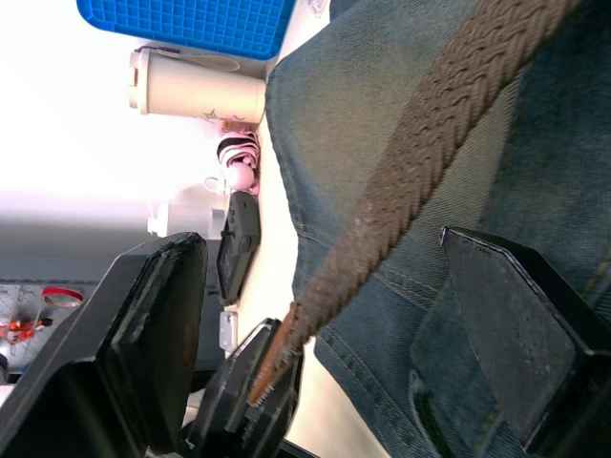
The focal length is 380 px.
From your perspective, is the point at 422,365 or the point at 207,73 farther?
the point at 207,73

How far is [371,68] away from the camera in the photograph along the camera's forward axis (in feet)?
0.605

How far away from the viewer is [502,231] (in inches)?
4.26

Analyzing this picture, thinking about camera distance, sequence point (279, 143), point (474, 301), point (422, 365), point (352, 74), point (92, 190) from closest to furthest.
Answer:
point (474, 301) → point (422, 365) → point (352, 74) → point (279, 143) → point (92, 190)

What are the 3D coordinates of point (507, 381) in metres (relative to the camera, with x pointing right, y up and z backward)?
(0.040, -0.031, -0.073)

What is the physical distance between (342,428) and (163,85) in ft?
1.620

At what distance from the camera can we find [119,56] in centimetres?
56.4

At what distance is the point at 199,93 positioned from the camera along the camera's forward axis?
54.6 cm

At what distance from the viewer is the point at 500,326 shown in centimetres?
7.5

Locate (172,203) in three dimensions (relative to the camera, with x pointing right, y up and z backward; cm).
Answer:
(-27.9, 4.8, -79.0)

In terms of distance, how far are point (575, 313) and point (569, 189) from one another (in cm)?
4.4

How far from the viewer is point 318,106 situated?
0.236 metres

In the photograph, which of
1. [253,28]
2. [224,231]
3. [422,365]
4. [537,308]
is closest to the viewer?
[537,308]

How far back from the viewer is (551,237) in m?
0.092

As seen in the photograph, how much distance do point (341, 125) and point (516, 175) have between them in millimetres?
126

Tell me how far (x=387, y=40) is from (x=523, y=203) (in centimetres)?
10.8

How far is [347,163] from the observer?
0.218 m

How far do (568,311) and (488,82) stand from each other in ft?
0.158

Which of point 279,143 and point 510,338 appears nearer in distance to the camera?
point 510,338

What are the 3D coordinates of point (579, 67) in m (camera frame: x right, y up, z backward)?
(0.066, 0.038, -0.088)

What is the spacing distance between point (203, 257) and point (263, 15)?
18.08 inches

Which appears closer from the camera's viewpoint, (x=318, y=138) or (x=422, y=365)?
(x=422, y=365)

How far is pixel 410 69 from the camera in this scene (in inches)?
6.27
